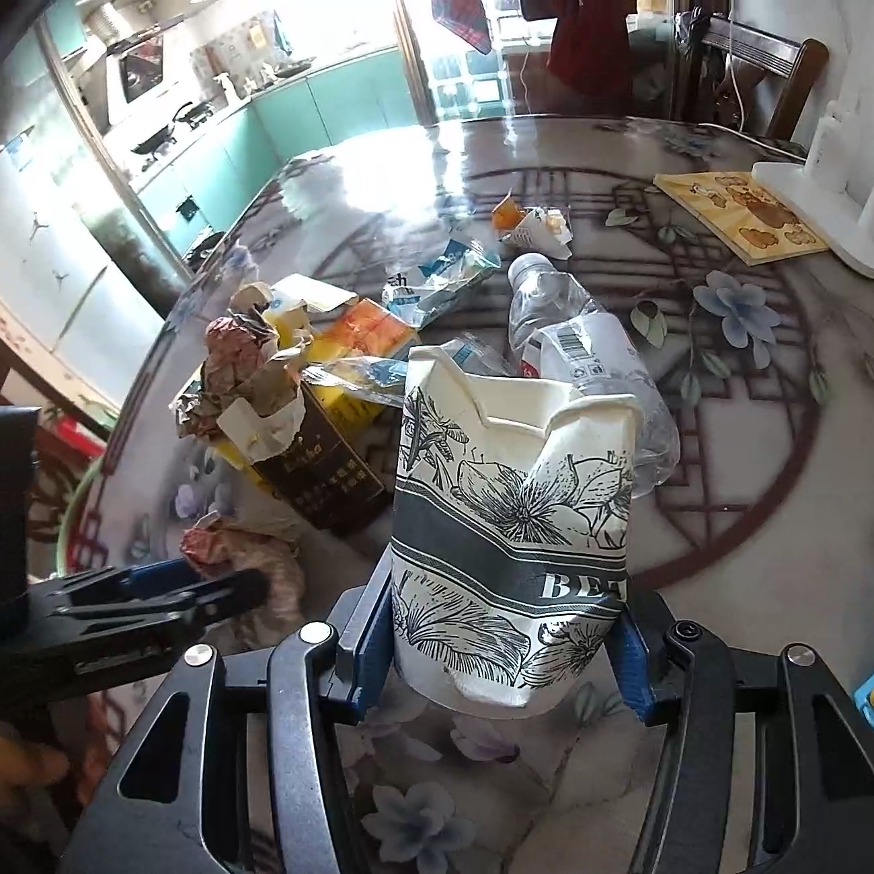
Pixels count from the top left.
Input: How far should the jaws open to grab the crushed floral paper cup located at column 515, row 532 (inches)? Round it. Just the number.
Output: 2
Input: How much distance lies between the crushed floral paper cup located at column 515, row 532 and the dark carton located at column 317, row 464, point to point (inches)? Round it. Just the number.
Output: 6
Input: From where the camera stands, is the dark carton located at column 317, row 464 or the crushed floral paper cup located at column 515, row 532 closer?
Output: crushed floral paper cup
